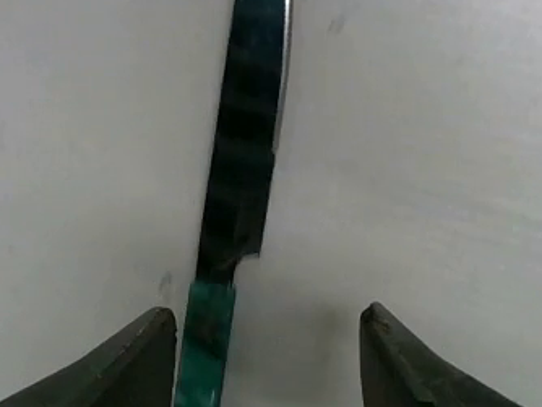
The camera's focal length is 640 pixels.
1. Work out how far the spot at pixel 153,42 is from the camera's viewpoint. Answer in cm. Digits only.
17
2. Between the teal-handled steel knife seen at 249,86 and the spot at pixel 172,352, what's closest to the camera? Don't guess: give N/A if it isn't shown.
spot at pixel 172,352
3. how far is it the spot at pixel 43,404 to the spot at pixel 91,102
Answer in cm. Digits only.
11
